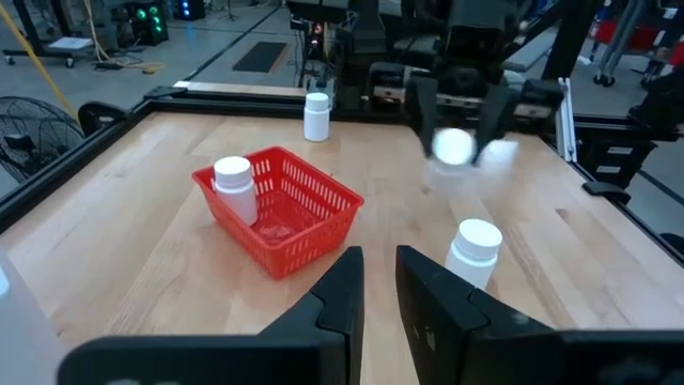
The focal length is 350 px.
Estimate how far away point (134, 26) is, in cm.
379.5
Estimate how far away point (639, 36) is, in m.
3.41
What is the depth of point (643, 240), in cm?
40.9
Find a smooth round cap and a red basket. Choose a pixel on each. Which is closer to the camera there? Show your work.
Smooth round cap: at (478, 240), depth ≈ 28.4 cm
Red basket: at (307, 204), depth ≈ 40.8 cm
Compare the depths: 28.4 < 40.8
Closer: smooth round cap
